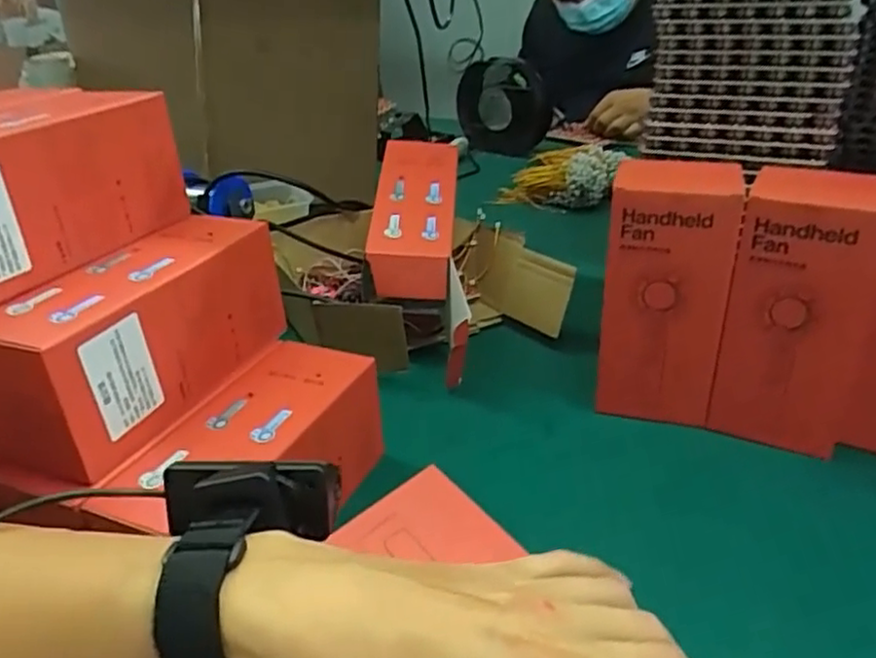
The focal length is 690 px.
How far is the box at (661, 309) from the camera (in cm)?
51.8
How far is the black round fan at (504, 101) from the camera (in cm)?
124.6
